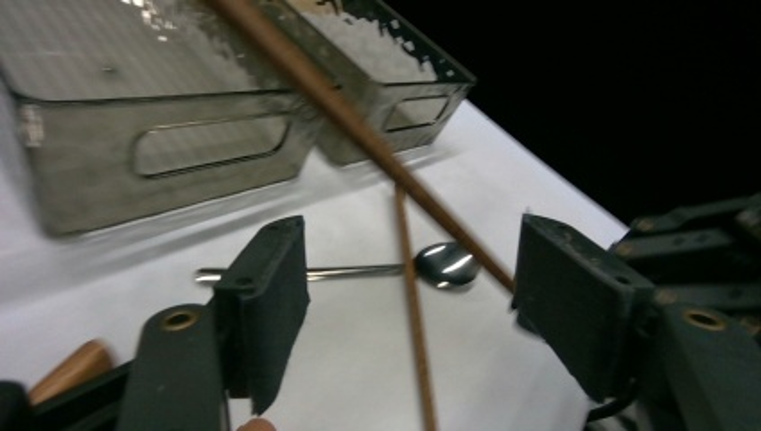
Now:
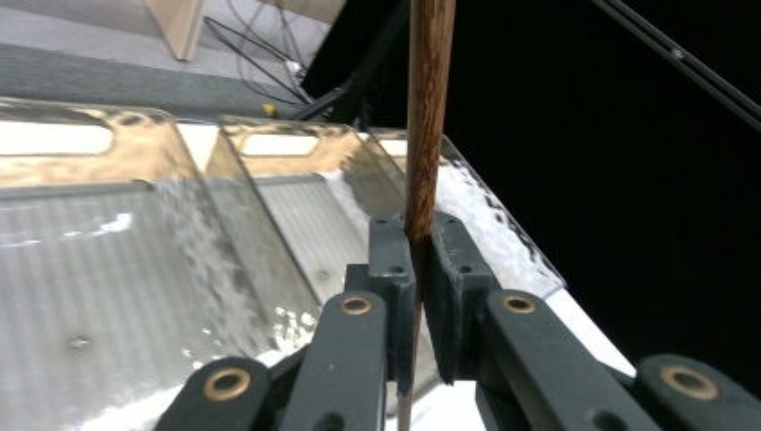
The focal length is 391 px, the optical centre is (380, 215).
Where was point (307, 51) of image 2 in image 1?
out of view
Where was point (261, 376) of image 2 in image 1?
on the gripper
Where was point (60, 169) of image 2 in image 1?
out of view
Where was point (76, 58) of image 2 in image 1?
out of view
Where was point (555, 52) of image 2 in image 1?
out of view
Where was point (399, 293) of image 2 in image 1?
on the gripper
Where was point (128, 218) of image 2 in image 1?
out of view
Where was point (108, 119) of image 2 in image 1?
out of view
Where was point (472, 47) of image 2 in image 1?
out of view
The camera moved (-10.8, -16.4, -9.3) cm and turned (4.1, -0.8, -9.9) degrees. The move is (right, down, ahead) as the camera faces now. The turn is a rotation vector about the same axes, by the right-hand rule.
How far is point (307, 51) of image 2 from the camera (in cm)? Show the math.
Match in image 1: out of view, so can't triangulate
Depth ≈ 198.8 cm
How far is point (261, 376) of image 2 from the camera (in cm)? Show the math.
Match in image 1: it moves with the camera, so can't triangulate
Depth ≈ 5.6 cm
